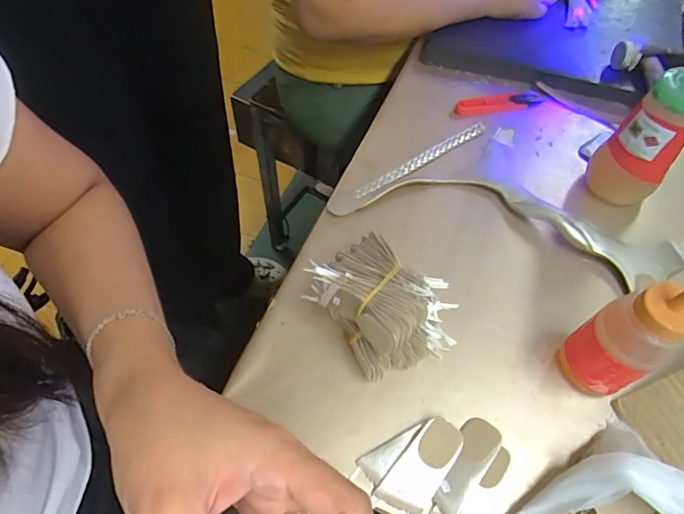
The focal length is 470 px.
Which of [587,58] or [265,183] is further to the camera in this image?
[265,183]

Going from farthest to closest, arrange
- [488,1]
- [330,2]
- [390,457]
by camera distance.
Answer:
[488,1] → [330,2] → [390,457]

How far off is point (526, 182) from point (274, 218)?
0.799 meters

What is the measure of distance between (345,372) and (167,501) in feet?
0.713

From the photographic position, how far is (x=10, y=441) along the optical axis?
0.686 feet

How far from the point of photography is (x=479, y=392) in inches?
14.50

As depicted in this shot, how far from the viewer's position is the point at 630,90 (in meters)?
0.544

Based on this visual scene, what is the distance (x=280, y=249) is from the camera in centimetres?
129.2

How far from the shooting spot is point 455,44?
1.986ft

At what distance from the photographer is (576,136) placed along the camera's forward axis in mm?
525

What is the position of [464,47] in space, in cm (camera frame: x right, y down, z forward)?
(15.8, -27.1, 60.5)

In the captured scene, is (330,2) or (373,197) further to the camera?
(330,2)

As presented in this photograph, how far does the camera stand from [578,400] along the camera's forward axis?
1.213ft

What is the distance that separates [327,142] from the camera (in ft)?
2.704

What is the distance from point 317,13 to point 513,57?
10.07 inches

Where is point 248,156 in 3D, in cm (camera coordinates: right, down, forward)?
(-26.7, -28.6, 132.3)

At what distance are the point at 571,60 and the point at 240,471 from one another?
0.604 metres

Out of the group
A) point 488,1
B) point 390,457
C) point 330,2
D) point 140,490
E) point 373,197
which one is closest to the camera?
point 140,490

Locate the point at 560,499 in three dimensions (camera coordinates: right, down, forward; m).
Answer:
(0.142, 0.157, 0.306)

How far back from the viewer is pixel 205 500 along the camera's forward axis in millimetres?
180

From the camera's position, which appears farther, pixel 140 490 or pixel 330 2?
pixel 330 2

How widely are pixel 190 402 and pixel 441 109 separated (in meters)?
0.471

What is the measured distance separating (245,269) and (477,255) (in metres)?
0.830
